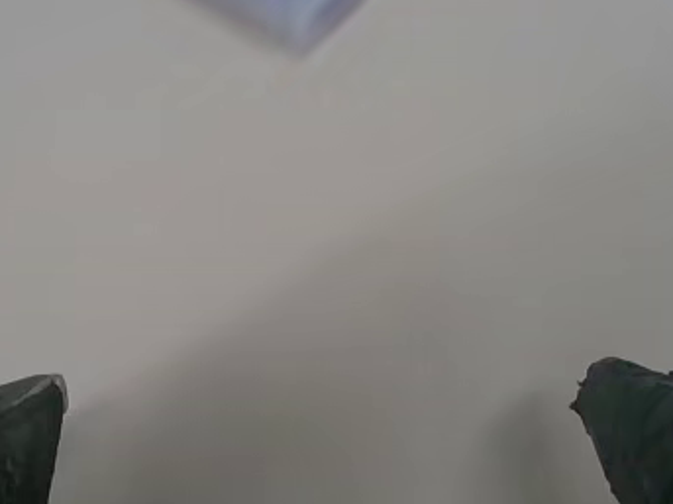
Input: The spot at (x=375, y=230) or the spot at (x=634, y=499), which one's closer?
Output: The spot at (x=634, y=499)
Input: Is the spot at (x=4, y=471) or is the spot at (x=265, y=348) the farther one from the camera?
Output: The spot at (x=265, y=348)
Input: In this picture, how far from the camera is the spot at (x=240, y=293)? Roughly is fine. Don't use digits.
Output: Fourteen centimetres
Input: Camera-to-spot at (x=297, y=338) range? Roughly is fine. Don't use digits.
Output: Thirteen centimetres
Input: How much distance lies between the spot at (x=167, y=350) and the spot at (x=297, y=338), point to point? Roughly is fine. Don't use digits.
Output: Two centimetres
Input: How far is the spot at (x=167, y=350) from me, looking through this camera? Roughly is fine. Don't use digits.
Output: Thirteen centimetres
